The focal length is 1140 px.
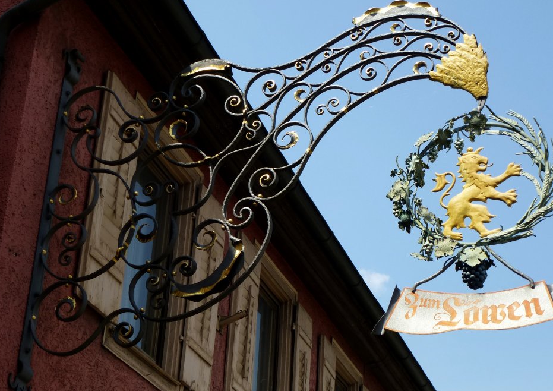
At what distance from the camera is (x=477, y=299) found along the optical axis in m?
6.30

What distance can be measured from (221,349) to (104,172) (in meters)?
3.36

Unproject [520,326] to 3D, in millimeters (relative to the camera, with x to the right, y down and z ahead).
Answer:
(1310, 704, 6140)

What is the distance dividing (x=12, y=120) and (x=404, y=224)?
7.76 feet

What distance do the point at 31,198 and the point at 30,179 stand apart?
0.12 metres

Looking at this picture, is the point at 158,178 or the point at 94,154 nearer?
the point at 94,154

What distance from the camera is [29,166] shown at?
21.7ft

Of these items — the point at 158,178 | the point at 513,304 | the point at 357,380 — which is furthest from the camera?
the point at 357,380

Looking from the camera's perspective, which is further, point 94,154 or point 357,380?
point 357,380

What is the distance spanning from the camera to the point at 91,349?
725cm

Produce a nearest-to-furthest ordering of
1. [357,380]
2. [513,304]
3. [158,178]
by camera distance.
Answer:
[513,304] → [158,178] → [357,380]

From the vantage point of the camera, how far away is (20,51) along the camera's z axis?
22.8 ft

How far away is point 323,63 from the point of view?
263 inches

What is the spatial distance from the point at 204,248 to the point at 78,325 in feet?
4.22

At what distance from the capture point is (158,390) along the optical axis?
26.6 feet

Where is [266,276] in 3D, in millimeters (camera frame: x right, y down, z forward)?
(-97, 782, 11027)

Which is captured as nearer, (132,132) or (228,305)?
(132,132)

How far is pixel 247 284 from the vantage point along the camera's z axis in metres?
10.3

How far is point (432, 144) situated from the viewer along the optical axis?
6781mm

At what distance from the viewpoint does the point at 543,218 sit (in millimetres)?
6286

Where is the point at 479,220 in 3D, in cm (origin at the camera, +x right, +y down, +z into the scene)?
(113, 14, 635)

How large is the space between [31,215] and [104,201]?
1182mm

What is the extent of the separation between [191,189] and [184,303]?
104 cm
